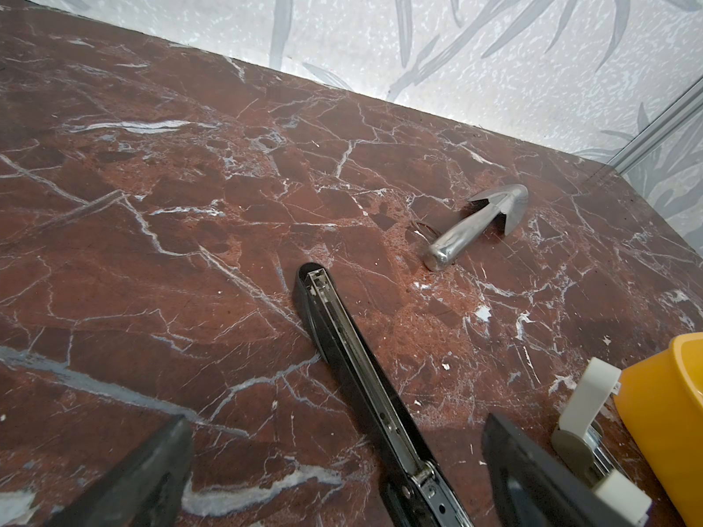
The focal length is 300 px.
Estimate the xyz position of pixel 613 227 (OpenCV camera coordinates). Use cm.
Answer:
(42.9, -5.5, 51.0)

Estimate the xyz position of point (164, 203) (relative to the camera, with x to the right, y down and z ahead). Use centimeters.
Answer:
(-15.5, -4.7, 23.7)

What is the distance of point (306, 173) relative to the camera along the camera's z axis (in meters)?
0.320

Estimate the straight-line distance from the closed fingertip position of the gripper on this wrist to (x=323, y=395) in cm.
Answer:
10.8

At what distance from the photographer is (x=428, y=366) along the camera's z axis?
23.8cm

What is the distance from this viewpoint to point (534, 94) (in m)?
0.584

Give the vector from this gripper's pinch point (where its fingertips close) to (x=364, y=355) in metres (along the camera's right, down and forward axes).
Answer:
(0.014, 0.005, 0.099)

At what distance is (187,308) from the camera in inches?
7.74

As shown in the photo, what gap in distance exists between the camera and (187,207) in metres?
0.242

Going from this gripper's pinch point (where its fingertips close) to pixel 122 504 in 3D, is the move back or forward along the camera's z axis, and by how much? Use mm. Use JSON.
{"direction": "back", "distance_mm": 30}

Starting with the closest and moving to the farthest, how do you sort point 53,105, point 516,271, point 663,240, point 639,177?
point 53,105, point 516,271, point 663,240, point 639,177

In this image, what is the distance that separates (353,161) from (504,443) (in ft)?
1.071

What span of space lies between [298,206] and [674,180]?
836 mm

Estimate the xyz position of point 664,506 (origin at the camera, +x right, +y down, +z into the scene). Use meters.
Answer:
(0.240, 0.175, 0.241)

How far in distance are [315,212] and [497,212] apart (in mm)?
216

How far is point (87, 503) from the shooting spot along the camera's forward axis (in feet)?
0.194

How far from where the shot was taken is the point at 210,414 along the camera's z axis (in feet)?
0.552

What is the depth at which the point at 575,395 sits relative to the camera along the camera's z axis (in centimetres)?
21.4

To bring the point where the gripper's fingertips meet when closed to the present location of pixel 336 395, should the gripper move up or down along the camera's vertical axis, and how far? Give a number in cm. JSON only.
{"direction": "down", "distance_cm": 3.3}

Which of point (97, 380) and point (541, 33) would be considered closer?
point (97, 380)

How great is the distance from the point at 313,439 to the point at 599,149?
0.873 m

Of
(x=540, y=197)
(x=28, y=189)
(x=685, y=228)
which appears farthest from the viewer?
(x=685, y=228)

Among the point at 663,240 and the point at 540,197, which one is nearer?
the point at 540,197

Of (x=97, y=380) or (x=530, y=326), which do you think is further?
(x=530, y=326)

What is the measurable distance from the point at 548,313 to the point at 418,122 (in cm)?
32.7

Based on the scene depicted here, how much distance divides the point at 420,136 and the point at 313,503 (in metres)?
0.449

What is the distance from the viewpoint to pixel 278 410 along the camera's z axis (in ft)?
0.597
